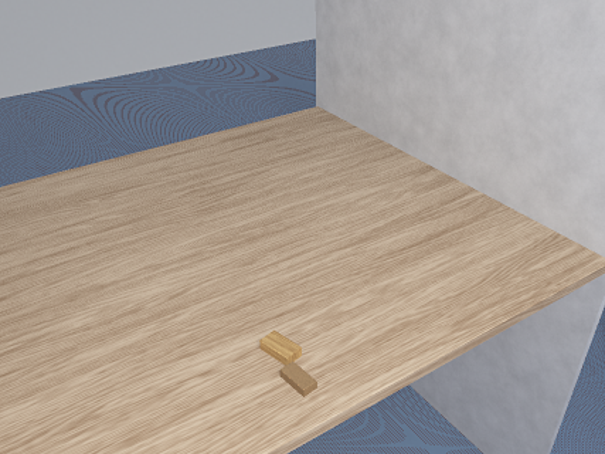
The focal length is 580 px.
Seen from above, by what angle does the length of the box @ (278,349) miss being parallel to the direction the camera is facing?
46 deg
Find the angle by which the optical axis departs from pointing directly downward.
58 deg
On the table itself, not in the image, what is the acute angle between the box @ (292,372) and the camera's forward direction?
40 deg
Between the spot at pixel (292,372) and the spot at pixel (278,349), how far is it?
2 inches
